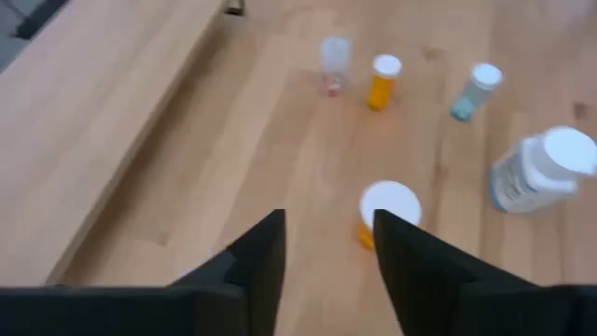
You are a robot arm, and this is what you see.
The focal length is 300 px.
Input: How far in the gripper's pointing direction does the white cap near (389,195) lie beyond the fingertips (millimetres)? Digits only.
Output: 113
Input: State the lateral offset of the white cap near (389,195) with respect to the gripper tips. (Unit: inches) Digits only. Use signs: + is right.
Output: 2.2
